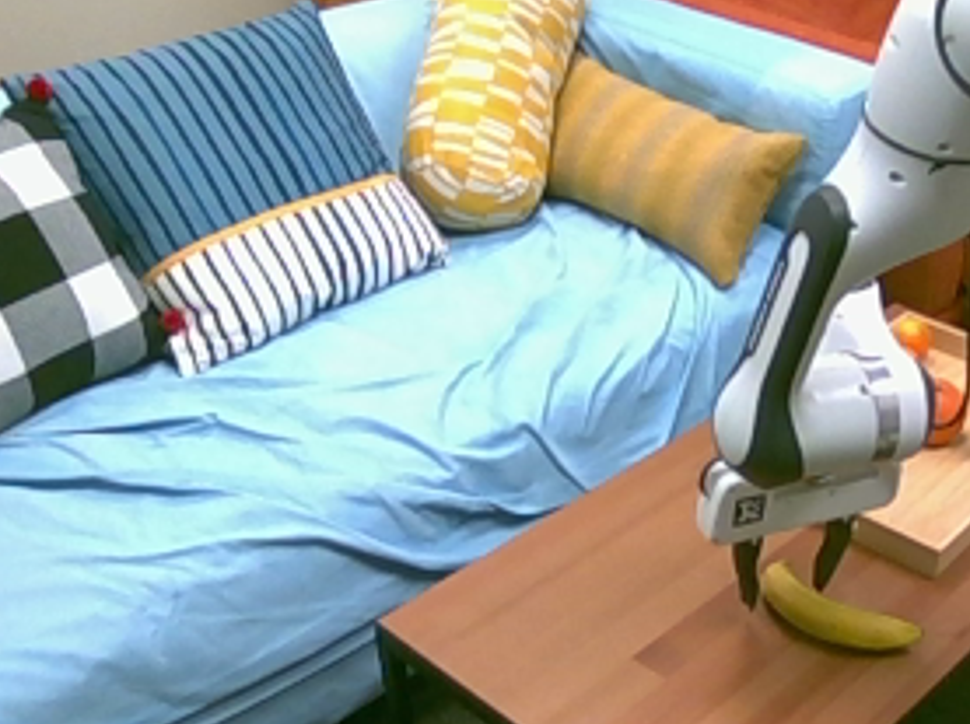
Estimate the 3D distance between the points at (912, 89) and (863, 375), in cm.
24.4
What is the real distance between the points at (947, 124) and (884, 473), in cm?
43.5
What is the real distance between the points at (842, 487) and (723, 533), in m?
0.123
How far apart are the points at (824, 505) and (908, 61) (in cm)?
46.8
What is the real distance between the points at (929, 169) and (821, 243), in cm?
9.4
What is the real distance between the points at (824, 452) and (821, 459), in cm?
0.6
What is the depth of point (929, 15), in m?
0.916
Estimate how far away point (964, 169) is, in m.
0.949
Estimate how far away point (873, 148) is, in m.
0.978
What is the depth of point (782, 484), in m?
1.084
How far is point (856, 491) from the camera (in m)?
1.294
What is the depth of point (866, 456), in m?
1.096
